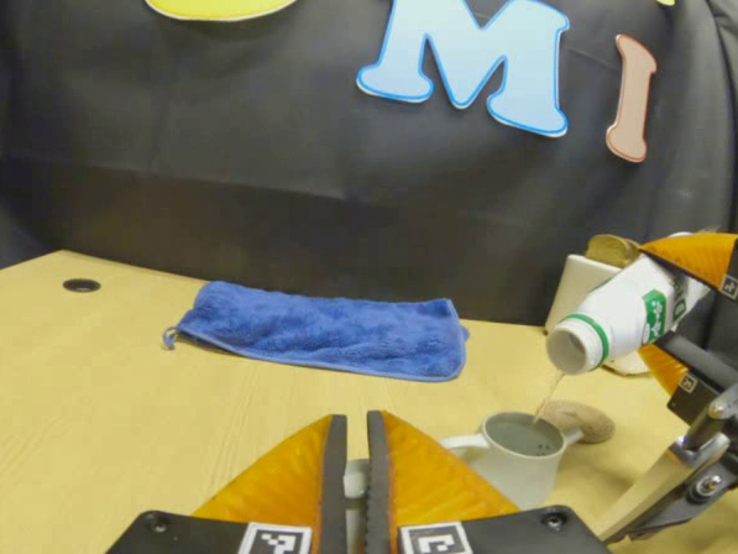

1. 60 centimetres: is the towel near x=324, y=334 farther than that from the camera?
No.
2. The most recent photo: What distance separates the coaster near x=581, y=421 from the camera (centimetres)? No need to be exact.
About 36 centimetres.
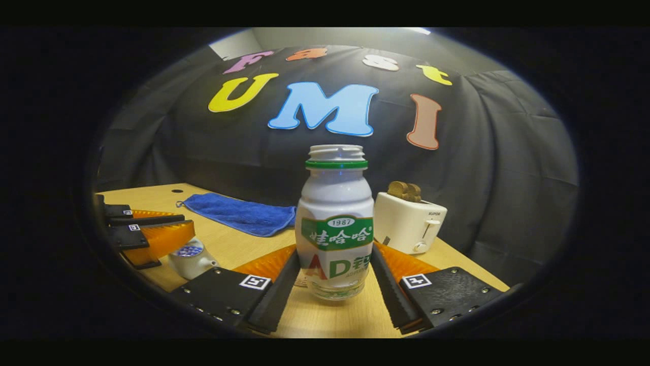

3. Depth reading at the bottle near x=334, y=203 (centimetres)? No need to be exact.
About 9 centimetres.
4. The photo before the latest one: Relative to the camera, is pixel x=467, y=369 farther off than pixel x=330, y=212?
No.
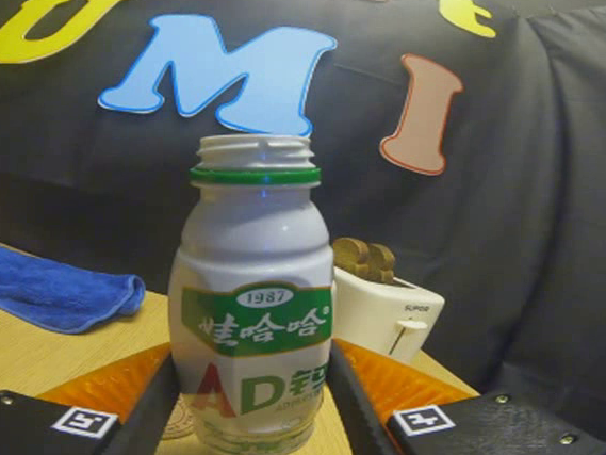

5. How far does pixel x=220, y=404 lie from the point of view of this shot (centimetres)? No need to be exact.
About 10 centimetres.
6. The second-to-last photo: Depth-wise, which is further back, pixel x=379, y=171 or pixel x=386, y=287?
Pixel x=379, y=171.
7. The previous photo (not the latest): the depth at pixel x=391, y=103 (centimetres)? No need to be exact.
About 42 centimetres.
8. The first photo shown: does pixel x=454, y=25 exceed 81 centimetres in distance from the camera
No.
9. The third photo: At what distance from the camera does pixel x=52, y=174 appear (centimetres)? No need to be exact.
About 42 centimetres.
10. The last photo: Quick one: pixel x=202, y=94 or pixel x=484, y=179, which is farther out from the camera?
Pixel x=484, y=179.
